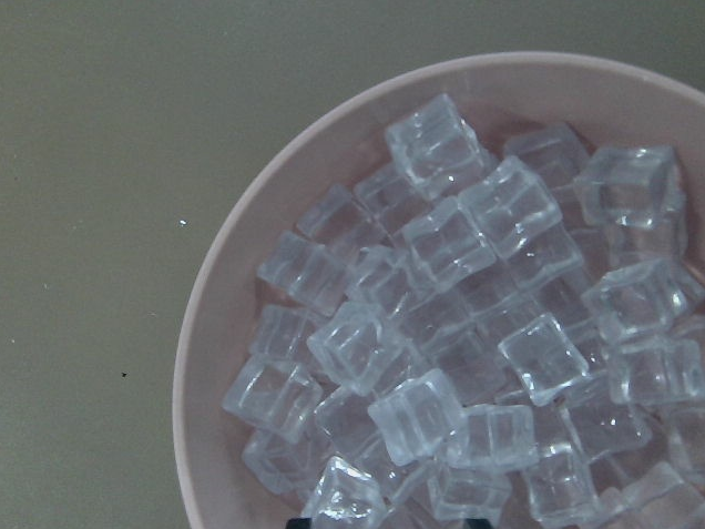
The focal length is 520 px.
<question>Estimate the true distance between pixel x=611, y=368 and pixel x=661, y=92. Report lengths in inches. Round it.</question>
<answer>4</answer>
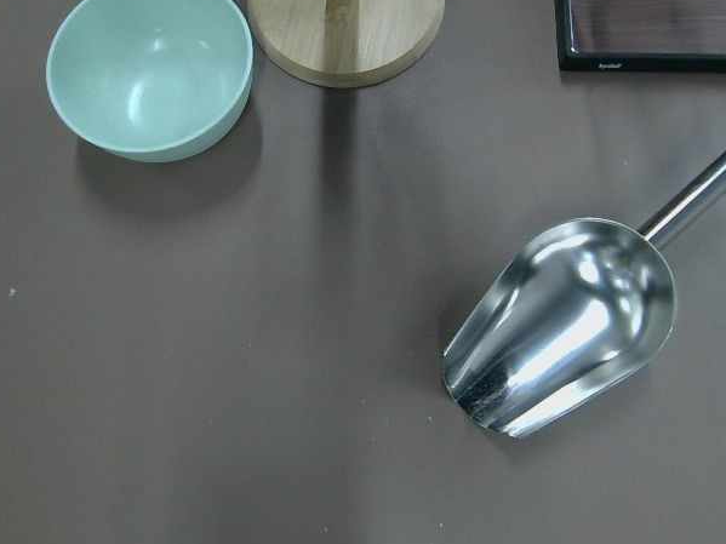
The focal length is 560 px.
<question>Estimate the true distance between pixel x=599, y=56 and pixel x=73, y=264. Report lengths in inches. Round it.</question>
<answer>16</answer>
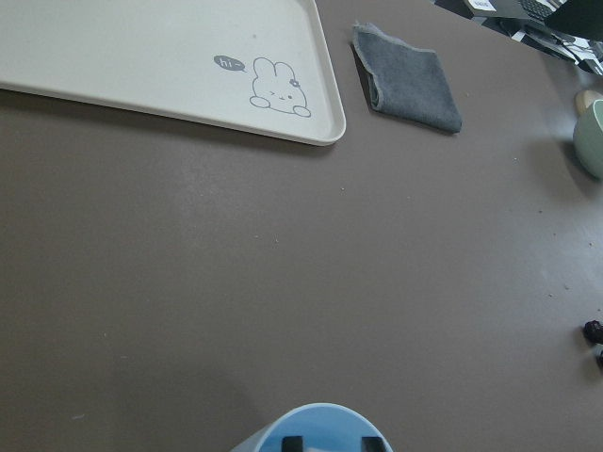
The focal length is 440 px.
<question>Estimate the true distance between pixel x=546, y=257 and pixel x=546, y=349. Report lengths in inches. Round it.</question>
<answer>4</answer>
